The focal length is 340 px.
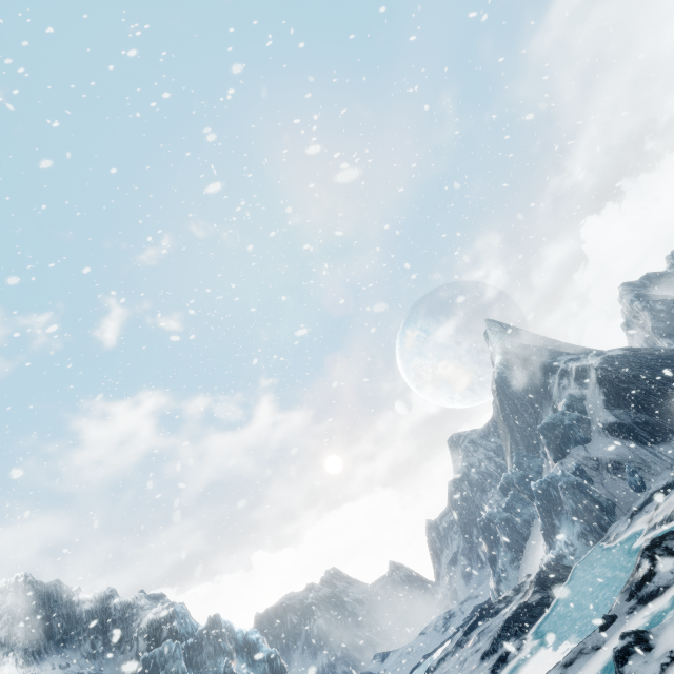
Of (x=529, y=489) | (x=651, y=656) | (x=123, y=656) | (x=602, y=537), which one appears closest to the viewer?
(x=651, y=656)

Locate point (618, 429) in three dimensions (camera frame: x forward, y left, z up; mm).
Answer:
(33281, -27821, -9100)

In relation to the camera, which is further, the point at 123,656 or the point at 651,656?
the point at 123,656

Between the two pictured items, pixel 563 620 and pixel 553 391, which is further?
pixel 553 391

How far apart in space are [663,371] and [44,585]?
228 feet

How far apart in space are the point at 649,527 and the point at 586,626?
782 centimetres

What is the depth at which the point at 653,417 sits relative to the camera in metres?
31.4

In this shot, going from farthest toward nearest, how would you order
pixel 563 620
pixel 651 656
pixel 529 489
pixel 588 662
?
pixel 529 489 > pixel 563 620 > pixel 588 662 > pixel 651 656

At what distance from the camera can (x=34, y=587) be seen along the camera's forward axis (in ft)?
118

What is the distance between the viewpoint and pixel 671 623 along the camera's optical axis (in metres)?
9.05

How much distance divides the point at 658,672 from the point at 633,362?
37992mm

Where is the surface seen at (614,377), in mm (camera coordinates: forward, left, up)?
(36219, -29824, -4358)

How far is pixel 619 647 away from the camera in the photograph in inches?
359

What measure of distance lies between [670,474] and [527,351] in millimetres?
35847

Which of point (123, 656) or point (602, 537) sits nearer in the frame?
point (602, 537)

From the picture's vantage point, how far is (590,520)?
28.6 meters

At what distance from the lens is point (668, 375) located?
107ft

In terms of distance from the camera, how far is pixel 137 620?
36062 mm

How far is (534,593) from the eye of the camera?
23.8 meters

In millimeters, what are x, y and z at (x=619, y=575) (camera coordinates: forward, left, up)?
(17094, -14343, -12099)

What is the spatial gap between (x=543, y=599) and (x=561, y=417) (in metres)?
23.5

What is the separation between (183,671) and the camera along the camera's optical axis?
29.0 metres

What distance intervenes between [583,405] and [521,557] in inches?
753
